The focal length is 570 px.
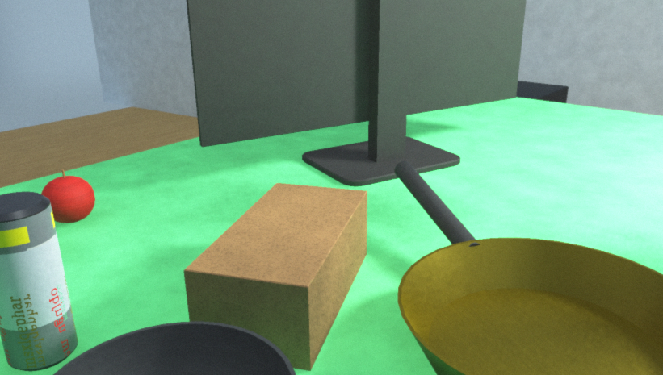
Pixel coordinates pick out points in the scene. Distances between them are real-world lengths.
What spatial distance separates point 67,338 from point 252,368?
0.547 ft

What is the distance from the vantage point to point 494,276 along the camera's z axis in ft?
1.804

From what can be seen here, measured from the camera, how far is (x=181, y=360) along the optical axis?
1.342 feet

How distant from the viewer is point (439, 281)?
525 millimetres

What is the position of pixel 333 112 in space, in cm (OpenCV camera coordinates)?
(0.4, -11.3, 85.7)

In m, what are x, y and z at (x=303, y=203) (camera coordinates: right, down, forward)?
(-0.028, 0.016, 0.566)

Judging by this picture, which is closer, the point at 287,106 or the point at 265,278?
the point at 265,278

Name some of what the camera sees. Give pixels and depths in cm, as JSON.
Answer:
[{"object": "can", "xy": [27, 281], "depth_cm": 41.7}, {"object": "box", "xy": [283, 268], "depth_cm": 44.2}, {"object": "monitor", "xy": [350, 70], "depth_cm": 84.9}]

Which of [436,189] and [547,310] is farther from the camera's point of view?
[436,189]

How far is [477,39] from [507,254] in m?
0.514

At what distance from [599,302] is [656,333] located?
0.182 feet

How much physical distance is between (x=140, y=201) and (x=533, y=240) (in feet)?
1.675

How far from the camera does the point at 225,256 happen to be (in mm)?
462

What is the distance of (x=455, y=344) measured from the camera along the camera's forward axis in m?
0.466

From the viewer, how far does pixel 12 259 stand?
0.408 meters

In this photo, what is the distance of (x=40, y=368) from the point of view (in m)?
0.442

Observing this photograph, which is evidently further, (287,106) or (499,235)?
(287,106)

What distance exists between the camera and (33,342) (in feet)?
1.421
